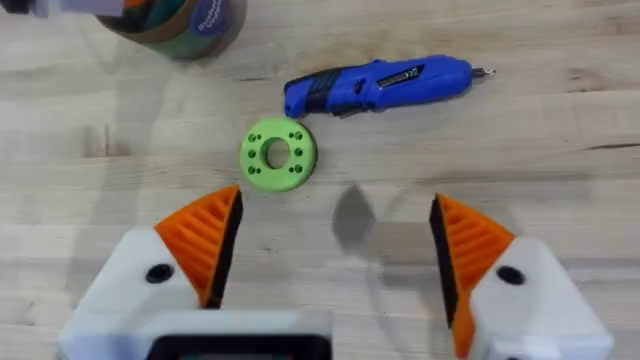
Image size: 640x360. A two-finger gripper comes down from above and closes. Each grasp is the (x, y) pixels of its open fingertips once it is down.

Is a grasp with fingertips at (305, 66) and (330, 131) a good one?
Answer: Yes

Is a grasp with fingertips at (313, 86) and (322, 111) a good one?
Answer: No

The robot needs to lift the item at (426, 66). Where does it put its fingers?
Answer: [[319, 68], [350, 124]]

